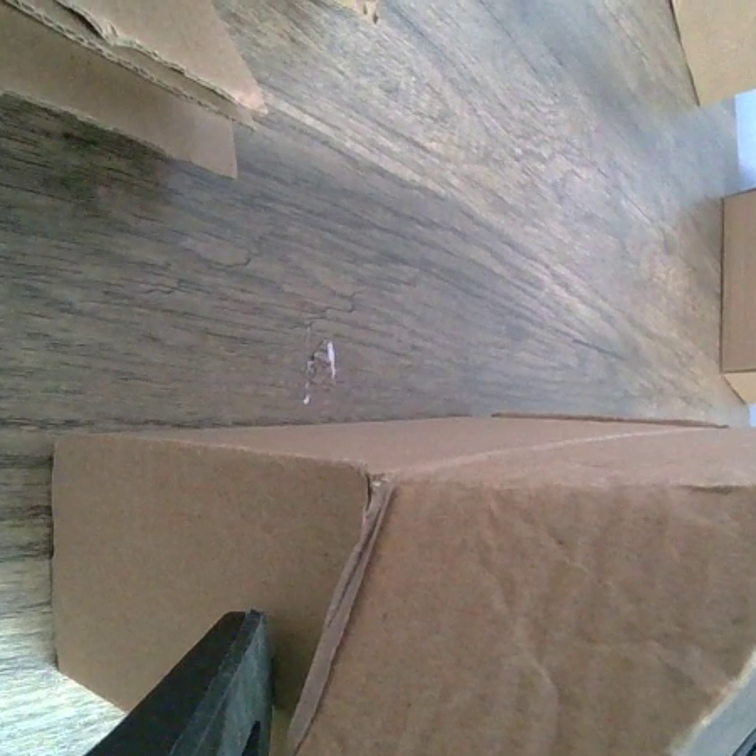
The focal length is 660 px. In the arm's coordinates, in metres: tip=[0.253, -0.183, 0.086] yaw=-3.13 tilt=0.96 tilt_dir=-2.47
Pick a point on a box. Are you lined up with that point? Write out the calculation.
Box: pixel (511, 603)
Where the gripper would land if lowered straight down: (92, 586)
Error right in the picture ≈ -0.009 m (as if seen from straight overhead; perspective puts the point's pixel right of the landing spot)
Error up in the picture ≈ 0.011 m (as if seen from straight overhead; perspective puts the point's pixel below the landing spot)
Picture right, in the arm's axes = (cos(yaw), sin(yaw)) = (cos(-3.13), sin(-3.13)) = (-1.000, -0.012)
Picture up, in the arm's axes = (-sin(yaw), cos(yaw)) = (0.012, -1.000)
Move = error right × picture right + error up × picture up = -0.009 × (-1.000, -0.012) + 0.011 × (0.012, -1.000) = (0.009, -0.011) m
New position = tip + move = (0.253, -0.183) + (0.009, -0.011) = (0.262, -0.194) m
Distance to move = √(0.009² + (-0.011)²) = 0.014 m
Lined up (within 0.02 m)? 0.014 < 0.02, so yes
